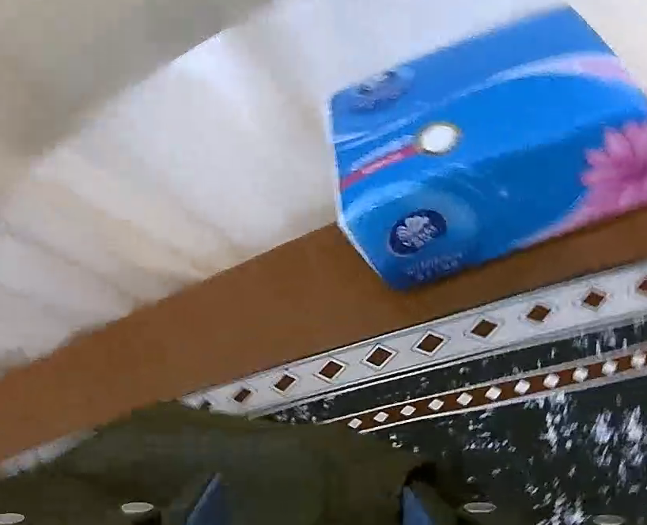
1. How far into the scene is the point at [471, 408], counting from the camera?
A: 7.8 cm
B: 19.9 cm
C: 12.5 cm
B: 19.9 cm
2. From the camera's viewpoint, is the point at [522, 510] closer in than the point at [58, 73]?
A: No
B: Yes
B: Yes
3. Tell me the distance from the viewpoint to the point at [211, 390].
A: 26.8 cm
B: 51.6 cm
A: 26.8 cm
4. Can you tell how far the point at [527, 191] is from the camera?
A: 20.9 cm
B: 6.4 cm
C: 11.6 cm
A: 20.9 cm
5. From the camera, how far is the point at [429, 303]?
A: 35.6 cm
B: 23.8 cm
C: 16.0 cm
B: 23.8 cm
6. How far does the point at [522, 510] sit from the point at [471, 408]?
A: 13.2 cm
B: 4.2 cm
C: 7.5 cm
B: 4.2 cm
